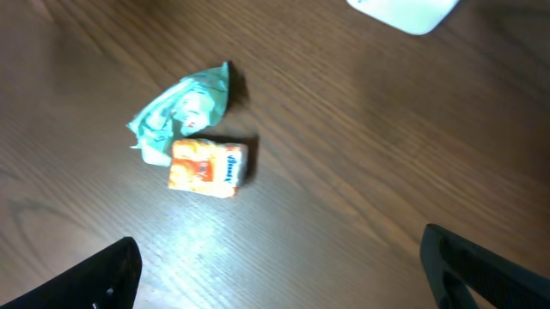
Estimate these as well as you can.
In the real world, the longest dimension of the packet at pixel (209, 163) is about 7.3 cm.
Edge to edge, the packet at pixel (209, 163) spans 5.2 cm.
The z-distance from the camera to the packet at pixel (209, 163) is 27.2 cm.
